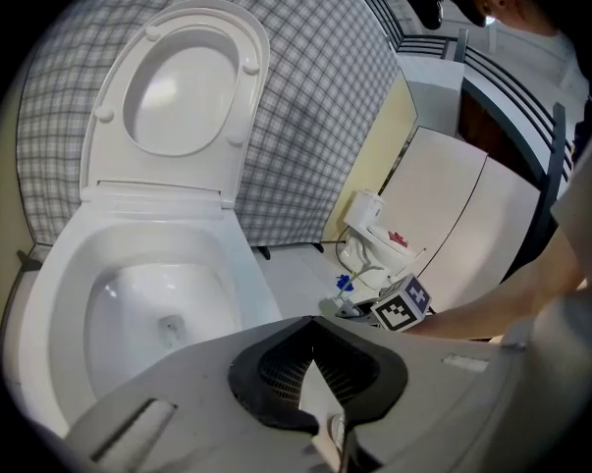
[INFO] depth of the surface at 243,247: 29.2 centimeters
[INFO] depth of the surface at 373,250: 111.0 centimeters
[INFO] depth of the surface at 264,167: 67.6 centimeters
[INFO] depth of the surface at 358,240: 127.2 centimeters
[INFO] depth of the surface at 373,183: 140.3 centimeters
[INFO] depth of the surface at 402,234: 151.3 centimeters
